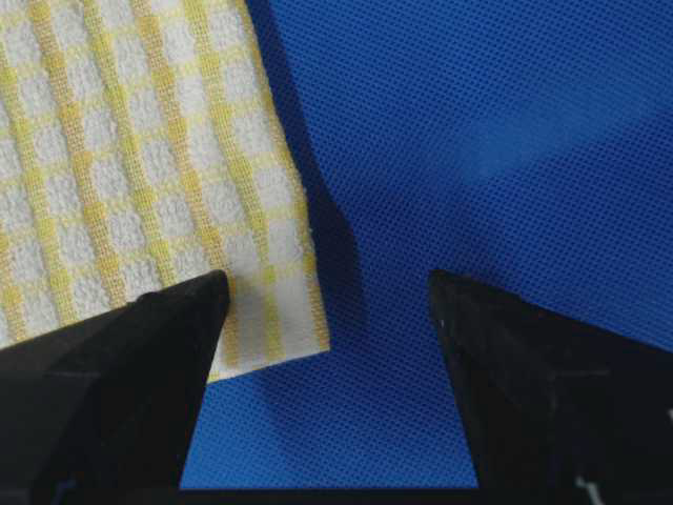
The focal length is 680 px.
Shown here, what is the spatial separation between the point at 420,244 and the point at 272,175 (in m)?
0.040

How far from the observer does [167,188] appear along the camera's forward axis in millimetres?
159

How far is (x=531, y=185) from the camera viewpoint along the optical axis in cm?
16.5

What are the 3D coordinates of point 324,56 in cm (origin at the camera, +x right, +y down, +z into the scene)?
(-0.2, -5.1, 16.9)

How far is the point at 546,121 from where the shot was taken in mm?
165

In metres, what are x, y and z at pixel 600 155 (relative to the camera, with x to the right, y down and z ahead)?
(0.064, -0.026, 0.164)

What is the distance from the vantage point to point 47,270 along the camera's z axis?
160 millimetres

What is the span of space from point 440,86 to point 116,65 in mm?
78

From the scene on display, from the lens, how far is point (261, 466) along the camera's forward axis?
0.169m

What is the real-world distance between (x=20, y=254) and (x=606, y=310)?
0.457ft

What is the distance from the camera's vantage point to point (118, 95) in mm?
161

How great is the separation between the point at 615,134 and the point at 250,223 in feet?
0.294

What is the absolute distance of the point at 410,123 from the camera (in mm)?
167

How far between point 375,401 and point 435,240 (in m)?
0.042

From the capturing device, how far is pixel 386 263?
0.553 ft

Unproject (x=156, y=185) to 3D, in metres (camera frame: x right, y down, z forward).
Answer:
(-0.041, -0.018, 0.159)

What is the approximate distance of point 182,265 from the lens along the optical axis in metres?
0.159
